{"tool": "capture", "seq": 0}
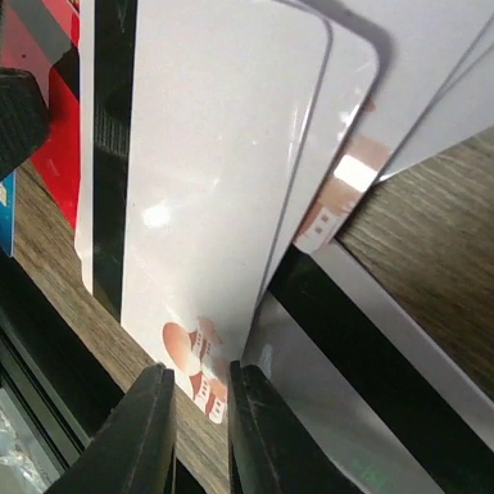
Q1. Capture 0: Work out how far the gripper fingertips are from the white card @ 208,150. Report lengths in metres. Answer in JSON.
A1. {"answer_m": 0.047}

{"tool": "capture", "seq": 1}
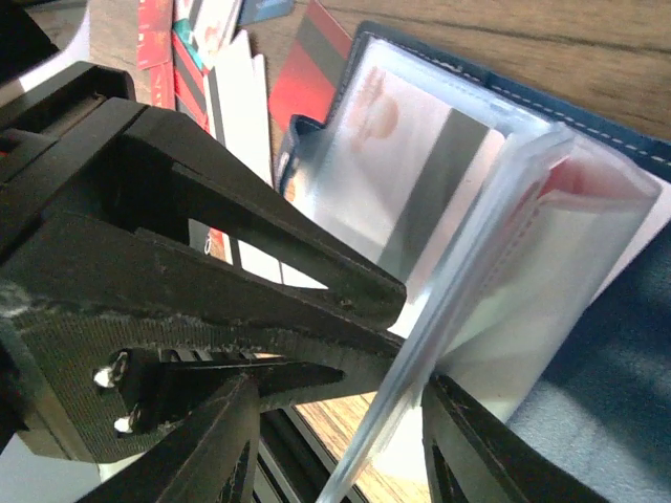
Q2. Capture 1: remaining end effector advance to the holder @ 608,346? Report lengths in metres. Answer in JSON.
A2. {"answer_m": 0.005}

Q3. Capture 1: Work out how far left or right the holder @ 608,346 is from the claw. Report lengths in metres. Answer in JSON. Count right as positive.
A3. {"right_m": 0.063}

